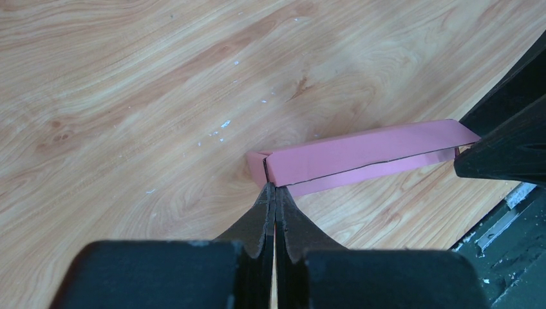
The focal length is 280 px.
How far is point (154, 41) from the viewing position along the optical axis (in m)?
0.225

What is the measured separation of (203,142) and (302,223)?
15.4cm

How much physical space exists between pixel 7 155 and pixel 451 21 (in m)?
0.407

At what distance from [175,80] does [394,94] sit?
0.198m

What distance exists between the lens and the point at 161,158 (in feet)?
0.719

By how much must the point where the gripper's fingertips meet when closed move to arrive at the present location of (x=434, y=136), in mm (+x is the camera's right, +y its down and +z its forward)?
(92, -30, 10)

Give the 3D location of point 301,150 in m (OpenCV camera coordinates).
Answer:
(0.012, -0.004, 0.147)

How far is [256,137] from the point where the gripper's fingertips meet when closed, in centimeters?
9.3

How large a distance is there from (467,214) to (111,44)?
352mm

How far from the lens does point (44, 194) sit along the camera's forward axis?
0.660ft

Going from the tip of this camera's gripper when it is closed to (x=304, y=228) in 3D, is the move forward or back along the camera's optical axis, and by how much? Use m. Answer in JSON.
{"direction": "back", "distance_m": 0.061}

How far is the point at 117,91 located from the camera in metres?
0.216

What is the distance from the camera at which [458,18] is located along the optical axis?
0.285 meters

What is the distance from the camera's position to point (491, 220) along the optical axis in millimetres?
272

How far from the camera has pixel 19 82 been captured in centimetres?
20.4

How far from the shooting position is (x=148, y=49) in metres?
0.223

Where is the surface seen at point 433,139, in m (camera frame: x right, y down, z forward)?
(0.088, -0.010, 0.158)

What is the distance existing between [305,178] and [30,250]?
0.207 meters

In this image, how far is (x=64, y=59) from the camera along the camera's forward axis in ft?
0.692

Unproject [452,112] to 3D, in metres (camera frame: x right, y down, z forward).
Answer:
(0.173, -0.045, 0.274)

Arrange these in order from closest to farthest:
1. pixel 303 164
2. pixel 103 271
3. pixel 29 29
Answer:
pixel 103 271
pixel 303 164
pixel 29 29

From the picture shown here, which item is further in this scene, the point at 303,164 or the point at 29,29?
the point at 29,29

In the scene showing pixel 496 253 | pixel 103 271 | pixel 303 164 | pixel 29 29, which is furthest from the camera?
pixel 496 253

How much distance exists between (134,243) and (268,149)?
0.203 meters

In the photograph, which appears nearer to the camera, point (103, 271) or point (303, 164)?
point (103, 271)

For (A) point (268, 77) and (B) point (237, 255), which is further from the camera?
(A) point (268, 77)

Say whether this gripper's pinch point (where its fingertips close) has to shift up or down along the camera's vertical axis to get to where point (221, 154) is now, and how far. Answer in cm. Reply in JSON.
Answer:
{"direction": "up", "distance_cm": 2.0}
